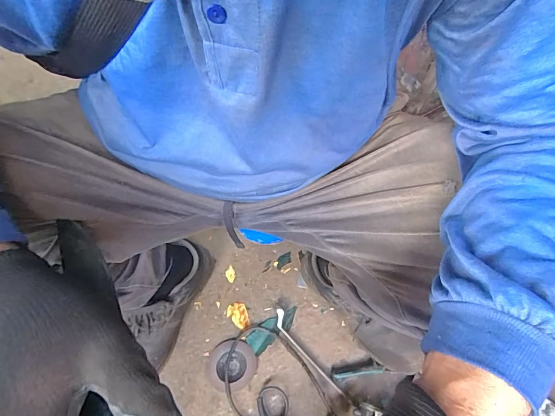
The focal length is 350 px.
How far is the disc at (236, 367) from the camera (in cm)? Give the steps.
Edge pixels: (232, 338), (232, 391)
Actual size ≈ 10.1 cm
Size in the image = 391 - 338 = 53 px
Depth = focal length * actual size / size in the image = 350 * 10.1 / 53 = 66.7 cm
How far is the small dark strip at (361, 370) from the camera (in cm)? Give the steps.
Edge pixels: (331, 376), (382, 366)
Actual size ≈ 10.0 cm
Size in the image = sqrt((382 - 331)^2 + (376 - 366)^2) = 52 px
Depth = focal length * actual size / size in the image = 350 * 10.0 / 52 = 67.3 cm
